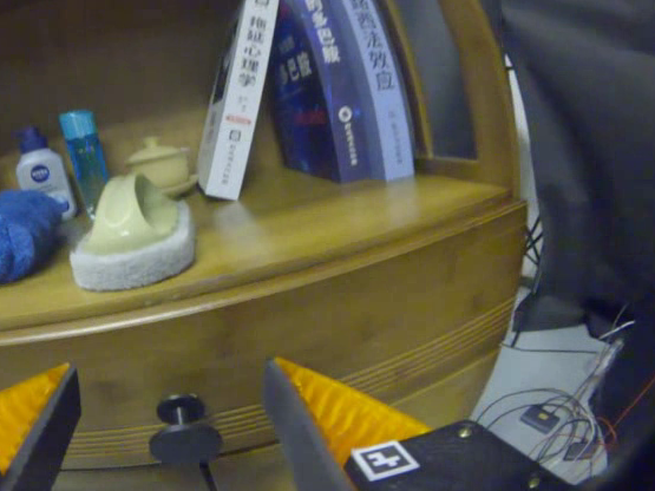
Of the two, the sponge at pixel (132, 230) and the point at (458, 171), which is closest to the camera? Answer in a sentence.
The sponge at pixel (132, 230) is the nearer one.
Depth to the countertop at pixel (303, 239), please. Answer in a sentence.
It's about 236 mm away.
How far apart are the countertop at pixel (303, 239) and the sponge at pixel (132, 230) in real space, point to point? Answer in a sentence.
They're about 102 mm apart.
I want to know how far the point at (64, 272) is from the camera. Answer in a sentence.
The depth is 208 mm.
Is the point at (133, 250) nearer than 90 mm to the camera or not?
no
